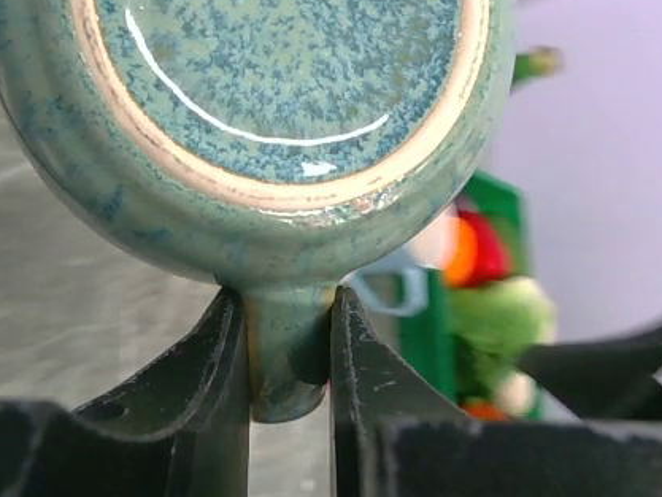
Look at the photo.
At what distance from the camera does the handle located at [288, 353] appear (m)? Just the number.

0.099

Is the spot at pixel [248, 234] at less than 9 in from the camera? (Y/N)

Y

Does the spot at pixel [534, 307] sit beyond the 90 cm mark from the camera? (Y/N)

N

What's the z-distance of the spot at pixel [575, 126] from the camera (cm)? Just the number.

88.1

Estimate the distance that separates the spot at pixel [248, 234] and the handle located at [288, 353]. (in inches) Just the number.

0.8

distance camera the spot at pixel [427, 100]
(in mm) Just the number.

107

